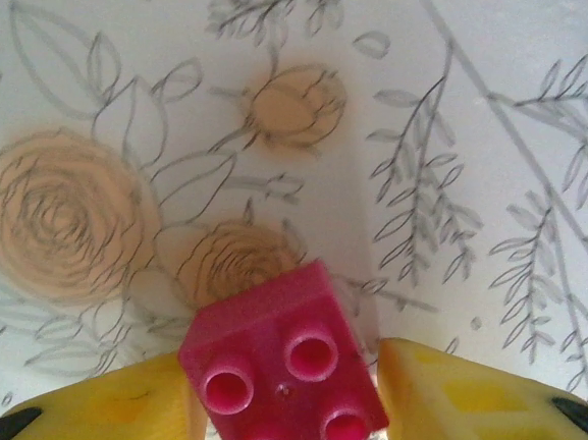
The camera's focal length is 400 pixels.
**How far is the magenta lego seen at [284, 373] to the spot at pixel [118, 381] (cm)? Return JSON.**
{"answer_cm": 3.1}

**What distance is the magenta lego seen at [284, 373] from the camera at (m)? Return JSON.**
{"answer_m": 0.075}

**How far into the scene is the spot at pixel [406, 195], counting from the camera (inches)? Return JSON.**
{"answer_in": 3.5}

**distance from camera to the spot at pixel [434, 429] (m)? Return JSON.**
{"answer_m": 0.060}

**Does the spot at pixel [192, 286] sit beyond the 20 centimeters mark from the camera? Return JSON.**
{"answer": false}

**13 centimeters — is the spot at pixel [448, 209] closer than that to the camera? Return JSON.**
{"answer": true}

